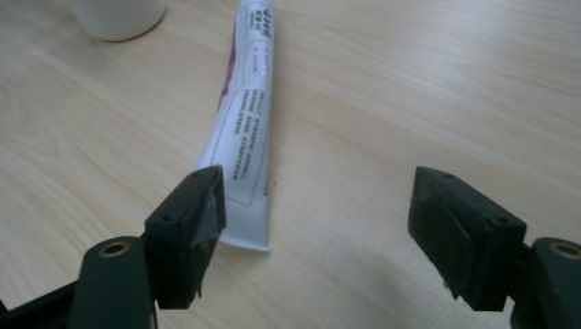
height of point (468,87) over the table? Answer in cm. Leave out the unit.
0.0
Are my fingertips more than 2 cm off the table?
yep
